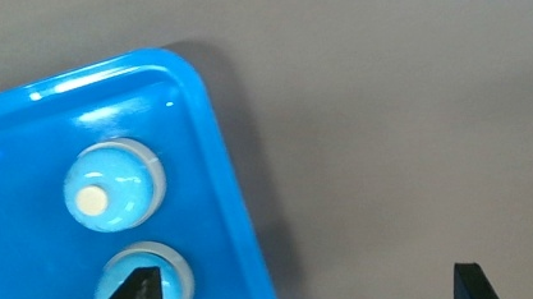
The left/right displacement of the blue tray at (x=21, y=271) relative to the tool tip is 228 mm to the left.
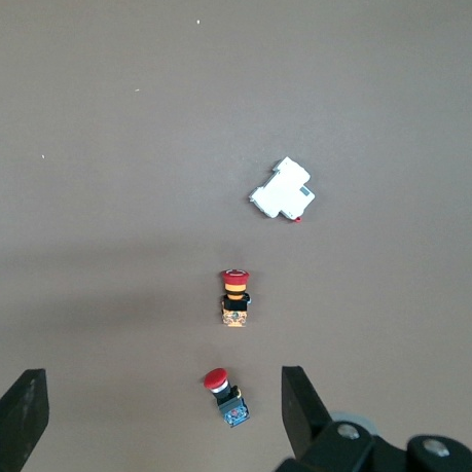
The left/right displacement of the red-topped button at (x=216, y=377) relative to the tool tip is 52 mm to the right.
